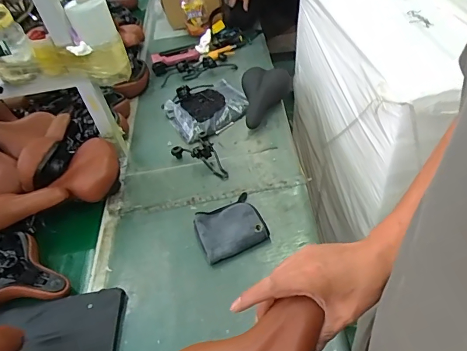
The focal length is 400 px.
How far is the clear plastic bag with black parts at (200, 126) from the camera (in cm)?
134.5
